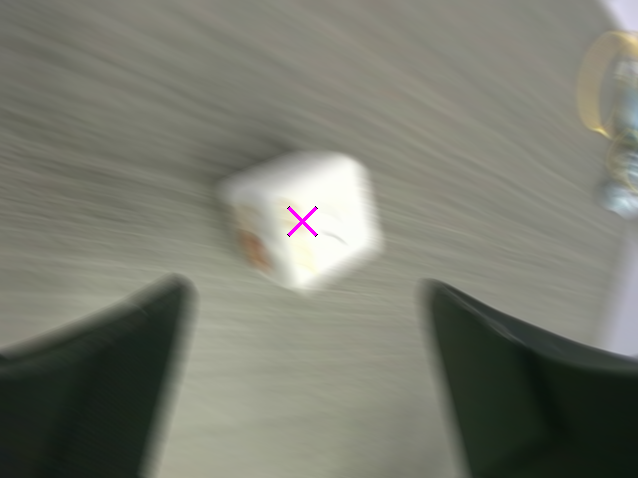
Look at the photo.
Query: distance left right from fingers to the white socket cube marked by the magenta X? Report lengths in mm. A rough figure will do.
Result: left: 5
